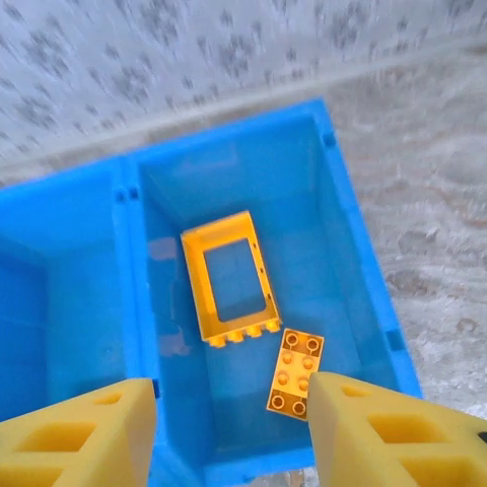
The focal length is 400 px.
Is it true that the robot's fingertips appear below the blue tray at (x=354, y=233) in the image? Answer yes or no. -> Yes.
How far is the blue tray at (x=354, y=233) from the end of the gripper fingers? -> Looks like 6.8 inches.
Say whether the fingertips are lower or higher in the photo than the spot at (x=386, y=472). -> In the photo, the fingertips appear higher than the spot at (x=386, y=472).
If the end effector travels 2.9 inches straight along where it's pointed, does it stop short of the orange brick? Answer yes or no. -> yes
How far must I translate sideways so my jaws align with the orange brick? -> 2.1 inches to the right or so.
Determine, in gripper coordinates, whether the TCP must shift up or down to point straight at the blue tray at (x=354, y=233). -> It's down.
